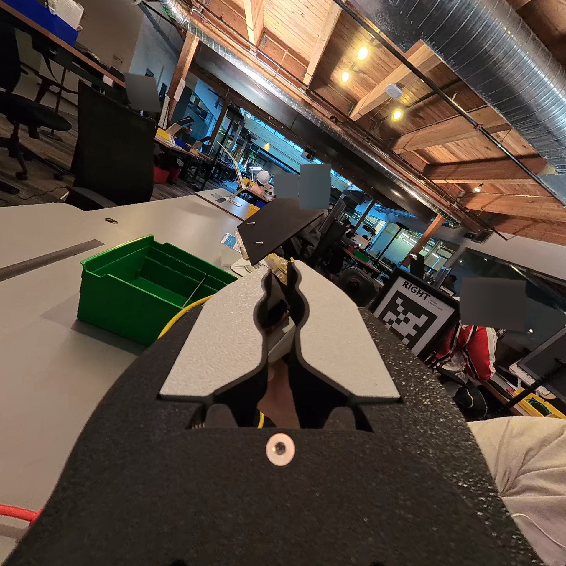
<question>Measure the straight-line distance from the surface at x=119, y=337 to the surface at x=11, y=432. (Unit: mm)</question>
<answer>roughly 163mm</answer>
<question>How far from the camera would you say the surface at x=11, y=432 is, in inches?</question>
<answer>Estimated at 8.9in.</answer>
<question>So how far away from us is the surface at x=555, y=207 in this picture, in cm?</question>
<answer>405.7cm, roughly.</answer>
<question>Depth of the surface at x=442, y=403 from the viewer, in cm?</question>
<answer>Roughly 6.2cm from the viewpoint.</answer>
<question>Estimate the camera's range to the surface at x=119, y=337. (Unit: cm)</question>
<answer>It's 37.9cm away.</answer>
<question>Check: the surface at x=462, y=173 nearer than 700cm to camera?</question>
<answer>Yes</answer>
